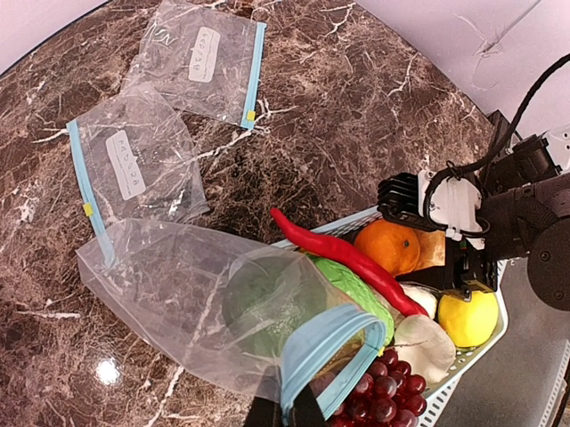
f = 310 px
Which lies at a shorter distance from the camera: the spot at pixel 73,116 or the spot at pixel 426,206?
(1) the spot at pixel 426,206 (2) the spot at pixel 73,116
1
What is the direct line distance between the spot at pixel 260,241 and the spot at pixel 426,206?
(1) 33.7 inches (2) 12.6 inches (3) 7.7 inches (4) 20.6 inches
3
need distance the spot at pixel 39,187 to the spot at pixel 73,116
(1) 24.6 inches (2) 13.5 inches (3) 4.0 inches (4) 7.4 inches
3
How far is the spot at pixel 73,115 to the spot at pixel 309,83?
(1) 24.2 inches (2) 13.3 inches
2
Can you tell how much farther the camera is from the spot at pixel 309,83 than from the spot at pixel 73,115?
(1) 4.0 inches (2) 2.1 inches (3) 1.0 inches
1
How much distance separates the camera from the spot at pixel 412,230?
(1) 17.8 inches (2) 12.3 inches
2
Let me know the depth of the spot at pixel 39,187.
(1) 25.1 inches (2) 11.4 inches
2
